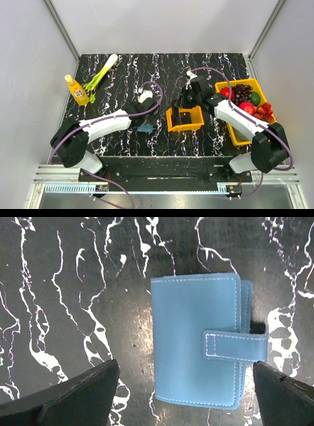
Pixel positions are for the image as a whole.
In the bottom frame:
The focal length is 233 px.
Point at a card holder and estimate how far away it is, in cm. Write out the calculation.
Location: (199, 349)
Endpoints: (208, 274), (213, 407)
Apparent span = √((213 - 208)² + (407 - 274)²) = 133 px
Physical span ≈ 10.6 cm
Depth = focal length × physical span / apparent span = 233 × 10.6 / 133 = 18.6 cm
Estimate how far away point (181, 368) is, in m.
0.187
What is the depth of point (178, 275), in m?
0.196
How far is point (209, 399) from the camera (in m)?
0.188
